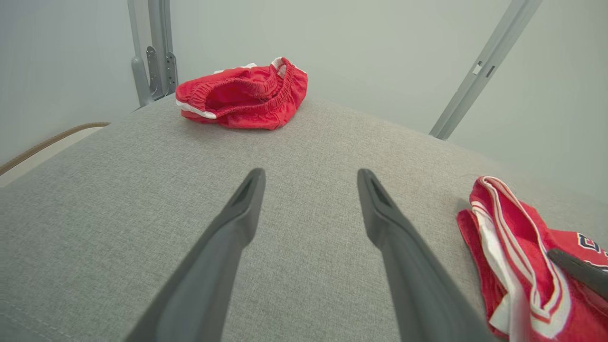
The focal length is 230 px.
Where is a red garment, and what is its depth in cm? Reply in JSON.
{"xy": [248, 96], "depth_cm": 29.0}
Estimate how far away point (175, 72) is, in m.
0.806
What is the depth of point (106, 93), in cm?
57.8
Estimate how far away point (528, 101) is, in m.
0.652
